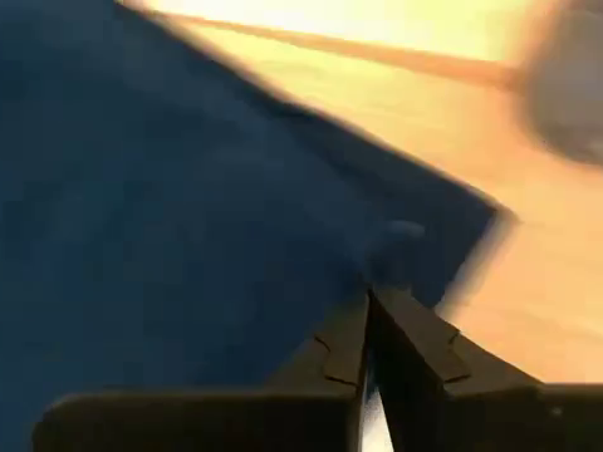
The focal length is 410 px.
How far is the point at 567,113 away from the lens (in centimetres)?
13.8

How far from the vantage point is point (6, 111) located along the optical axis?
0.178 meters

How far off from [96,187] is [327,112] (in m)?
0.097

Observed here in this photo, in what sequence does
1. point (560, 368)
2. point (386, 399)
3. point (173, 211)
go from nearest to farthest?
point (386, 399) < point (560, 368) < point (173, 211)

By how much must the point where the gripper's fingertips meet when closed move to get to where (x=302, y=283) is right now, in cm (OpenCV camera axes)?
(-1.7, 0.1, 3.5)

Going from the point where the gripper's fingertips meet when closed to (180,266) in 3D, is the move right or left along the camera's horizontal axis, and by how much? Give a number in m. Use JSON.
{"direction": "left", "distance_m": 0.062}

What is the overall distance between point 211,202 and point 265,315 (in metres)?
0.047

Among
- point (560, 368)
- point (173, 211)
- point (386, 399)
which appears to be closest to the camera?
point (386, 399)

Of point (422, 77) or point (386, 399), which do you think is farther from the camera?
point (422, 77)

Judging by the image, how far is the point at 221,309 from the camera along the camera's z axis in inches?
5.87

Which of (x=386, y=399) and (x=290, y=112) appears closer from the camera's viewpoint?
(x=386, y=399)

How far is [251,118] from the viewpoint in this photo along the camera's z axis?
16.0cm

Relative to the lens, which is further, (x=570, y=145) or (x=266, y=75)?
(x=266, y=75)

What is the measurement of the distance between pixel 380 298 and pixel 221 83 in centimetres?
11.6

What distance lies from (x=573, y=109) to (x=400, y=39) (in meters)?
0.068

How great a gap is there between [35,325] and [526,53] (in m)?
0.212

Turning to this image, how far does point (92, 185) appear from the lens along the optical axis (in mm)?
168

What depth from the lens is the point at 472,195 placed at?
0.461 ft

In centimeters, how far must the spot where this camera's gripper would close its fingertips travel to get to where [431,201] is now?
5.2

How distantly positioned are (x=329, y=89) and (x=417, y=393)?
122 millimetres

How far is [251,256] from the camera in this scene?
0.488ft

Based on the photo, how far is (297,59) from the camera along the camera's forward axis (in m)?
0.160

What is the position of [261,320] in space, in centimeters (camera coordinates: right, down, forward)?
(-1.4, 3.4, 14.5)

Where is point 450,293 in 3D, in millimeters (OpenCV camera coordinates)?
(52, 24, 140)

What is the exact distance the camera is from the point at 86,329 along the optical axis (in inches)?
6.25

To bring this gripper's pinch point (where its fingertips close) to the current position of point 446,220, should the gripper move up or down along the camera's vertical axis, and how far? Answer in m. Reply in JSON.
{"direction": "up", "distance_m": 0.021}

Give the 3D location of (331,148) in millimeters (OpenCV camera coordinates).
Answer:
(11, -29, 153)
